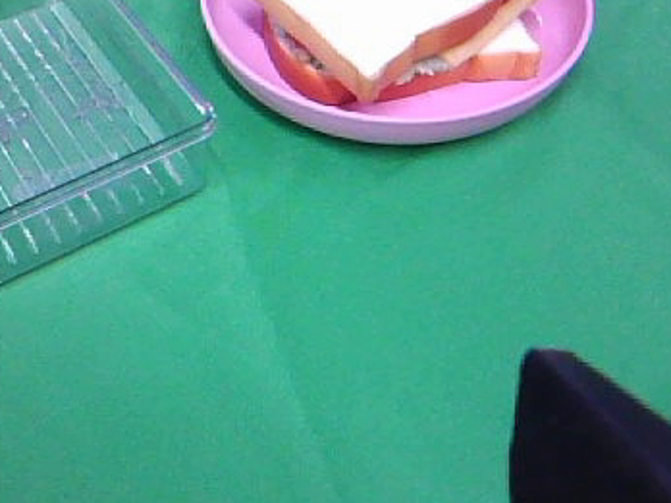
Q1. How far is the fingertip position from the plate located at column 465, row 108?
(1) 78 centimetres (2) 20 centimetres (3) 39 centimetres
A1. 3

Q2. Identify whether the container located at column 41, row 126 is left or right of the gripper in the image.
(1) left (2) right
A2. 1

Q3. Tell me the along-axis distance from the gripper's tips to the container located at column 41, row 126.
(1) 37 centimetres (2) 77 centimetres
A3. 1

